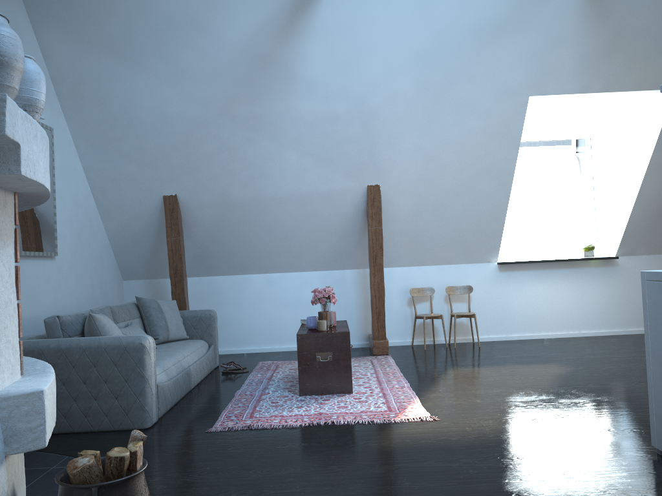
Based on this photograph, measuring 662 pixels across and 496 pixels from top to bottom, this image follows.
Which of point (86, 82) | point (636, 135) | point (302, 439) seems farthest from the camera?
point (636, 135)

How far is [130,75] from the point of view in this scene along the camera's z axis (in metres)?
5.38

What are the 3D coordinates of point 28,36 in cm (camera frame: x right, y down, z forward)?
(-264, -185, 500)

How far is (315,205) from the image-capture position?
6375 mm

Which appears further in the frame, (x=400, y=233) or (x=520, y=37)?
(x=400, y=233)

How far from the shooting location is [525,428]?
3.41 m

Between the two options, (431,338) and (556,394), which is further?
(431,338)

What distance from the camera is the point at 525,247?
2258cm

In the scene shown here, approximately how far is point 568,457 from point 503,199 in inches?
155

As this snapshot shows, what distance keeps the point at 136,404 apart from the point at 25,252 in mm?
1844

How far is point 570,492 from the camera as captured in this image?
97.2 inches

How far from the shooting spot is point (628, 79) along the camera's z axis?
556 cm

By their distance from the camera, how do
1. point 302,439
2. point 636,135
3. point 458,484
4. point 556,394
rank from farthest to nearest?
1. point 636,135
2. point 556,394
3. point 302,439
4. point 458,484

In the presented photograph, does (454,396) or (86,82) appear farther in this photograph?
(86,82)

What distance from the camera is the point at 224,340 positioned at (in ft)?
22.9

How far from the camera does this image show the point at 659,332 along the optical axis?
2.78 meters

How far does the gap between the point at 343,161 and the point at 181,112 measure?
1.70 m

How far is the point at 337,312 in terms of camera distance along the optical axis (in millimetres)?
6979

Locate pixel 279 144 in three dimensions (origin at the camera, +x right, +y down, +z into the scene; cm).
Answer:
(-53, -107, 589)

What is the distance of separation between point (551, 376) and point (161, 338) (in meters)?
3.53

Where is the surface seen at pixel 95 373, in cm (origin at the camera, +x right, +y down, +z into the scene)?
(-155, 83, 377)

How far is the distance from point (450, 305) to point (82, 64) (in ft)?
15.3

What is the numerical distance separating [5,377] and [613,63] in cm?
560
